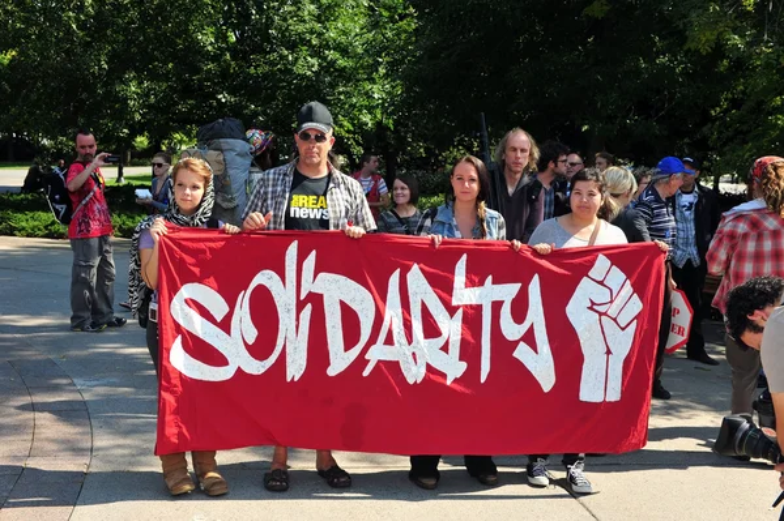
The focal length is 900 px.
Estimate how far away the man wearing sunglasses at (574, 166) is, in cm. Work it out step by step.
Edges: (573, 152), (570, 179)
Physical size ≈ 21.1 cm
Apparent size = sqrt((573 - 570)^2 + (179 - 152)^2) = 27 px
Distance = focal length * physical size / apparent size = 900 * 21.1 / 27 = 703.3 cm
